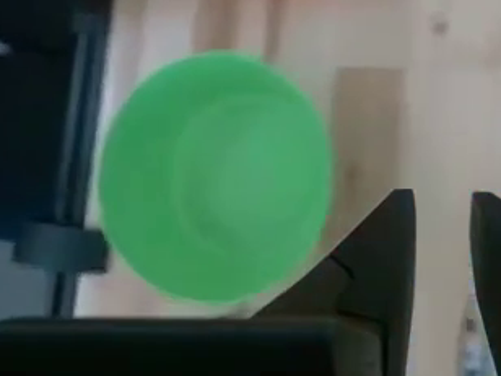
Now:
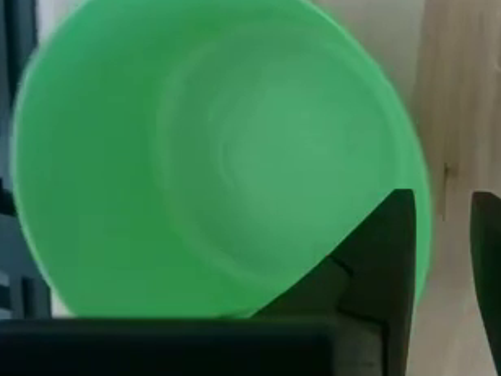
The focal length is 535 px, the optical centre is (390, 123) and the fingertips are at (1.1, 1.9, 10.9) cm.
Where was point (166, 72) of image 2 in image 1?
[184, 125]
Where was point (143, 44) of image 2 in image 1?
[175, 104]
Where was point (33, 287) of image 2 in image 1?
[64, 282]
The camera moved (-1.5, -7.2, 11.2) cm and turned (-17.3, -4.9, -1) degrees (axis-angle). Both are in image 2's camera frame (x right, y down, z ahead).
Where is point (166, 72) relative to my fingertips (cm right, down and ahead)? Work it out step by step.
In image 1: (184, 125)
Lens distortion: small
Without the rotation = (184, 125) rotated by (17.3, 4.9, 1) degrees = (229, -42)
Shift in y = -42 - 72 = -114 px
Pixels from centre = -42 - 123 = -165 px
Depth = (focal length · move down - pixels from centre · move ahead) / shift = (535 · (-7.2) - (-165) · 11.2) / (-114) = (-3852 - (-1848)) / (-114) = -2004 / (-114) = 17.6 cm
Right of the camera = (x - centre x) · depth / focal length = (166 - 390) · 17.6 / 535 = -7.4 cm
Down from the camera = (y - centre y) · depth / focal length = (72 - 123) · 17.6 / 535 = -1.7 cm
From the fingertips = (right, down, depth) - fingertips = (-7.4, -1.7, 17.6) - (1.1, 1.9, 10.9) = (-8.5, -3.6, 6.7) cm
Between the fingers? no
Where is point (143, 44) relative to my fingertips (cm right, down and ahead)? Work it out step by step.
In image 1: (175, 104)
Lens distortion: small
Without the rotation = (175, 104) rotated by (17.3, 4.9, 1) degrees = (218, -65)
Shift in y = -65 - 44 = -109 px
Pixels from centre = -65 - 123 = -188 px
Depth = (focal length · move down - pixels from centre · move ahead) / shift = (535 · (-7.2) - (-188) · 11.2) / (-109) = (-3852 - (-2105.6)) / (-109) = -1746.4 / (-109) = 16.0 cm
Right of the camera = (x - centre x) · depth / focal length = (143 - 390) · 16.0 / 535 = -7.4 cm
Down from the camera = (y - centre y) · depth / focal length = (44 - 123) · 16.0 / 535 = -2.4 cm
From the fingertips = (right, down, depth) - fingertips = (-7.4, -2.4, 16.0) - (1.1, 1.9, 10.9) = (-8.5, -4.3, 5.1) cm
Between the fingers? no
